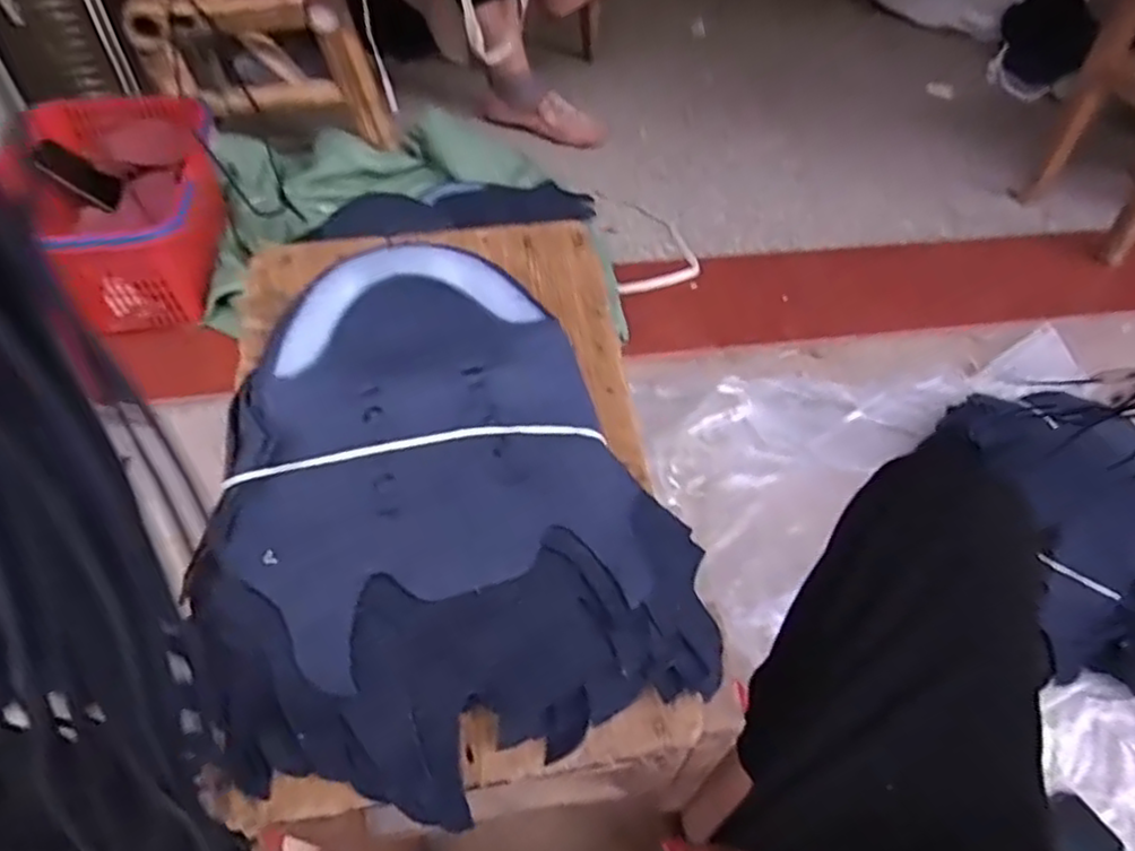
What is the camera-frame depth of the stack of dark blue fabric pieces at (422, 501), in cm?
39.7
